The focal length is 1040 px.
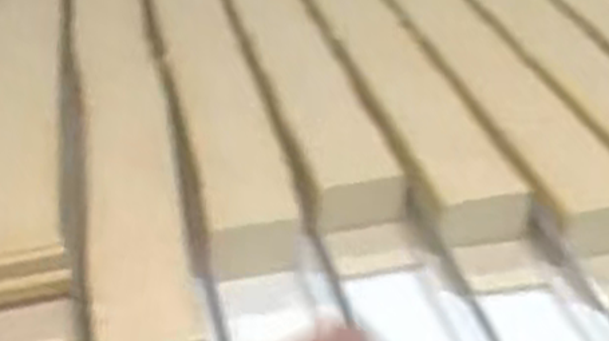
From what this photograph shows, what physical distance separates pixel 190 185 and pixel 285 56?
227 millimetres

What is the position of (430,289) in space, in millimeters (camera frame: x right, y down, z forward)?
(102, 97, 858)

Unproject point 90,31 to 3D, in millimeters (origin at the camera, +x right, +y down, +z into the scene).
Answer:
(-240, -156, 1155)

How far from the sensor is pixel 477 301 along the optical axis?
0.851m

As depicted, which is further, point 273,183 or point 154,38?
point 154,38

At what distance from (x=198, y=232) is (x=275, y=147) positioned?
0.137 meters

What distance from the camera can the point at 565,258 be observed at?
860 millimetres

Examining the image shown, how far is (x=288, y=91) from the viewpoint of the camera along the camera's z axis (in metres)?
1.053

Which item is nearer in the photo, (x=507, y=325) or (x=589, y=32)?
(x=507, y=325)

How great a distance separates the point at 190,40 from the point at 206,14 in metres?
0.043

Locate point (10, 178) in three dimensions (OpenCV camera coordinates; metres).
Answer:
(-0.272, 0.008, 0.949)

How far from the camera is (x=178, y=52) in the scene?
1154mm

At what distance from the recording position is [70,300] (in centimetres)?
80.2

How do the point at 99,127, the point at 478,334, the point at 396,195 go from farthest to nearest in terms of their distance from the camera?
the point at 99,127, the point at 396,195, the point at 478,334

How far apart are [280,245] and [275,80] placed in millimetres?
275

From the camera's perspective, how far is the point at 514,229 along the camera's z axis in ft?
2.877

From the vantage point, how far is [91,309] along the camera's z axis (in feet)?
2.411

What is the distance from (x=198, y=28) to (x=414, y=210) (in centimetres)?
36.0

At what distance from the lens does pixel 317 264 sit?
869 millimetres

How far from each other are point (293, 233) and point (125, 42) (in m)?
0.383

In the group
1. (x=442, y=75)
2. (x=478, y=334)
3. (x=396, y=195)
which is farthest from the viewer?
(x=442, y=75)

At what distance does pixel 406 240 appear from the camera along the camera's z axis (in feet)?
3.021

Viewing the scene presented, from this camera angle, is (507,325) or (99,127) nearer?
(507,325)
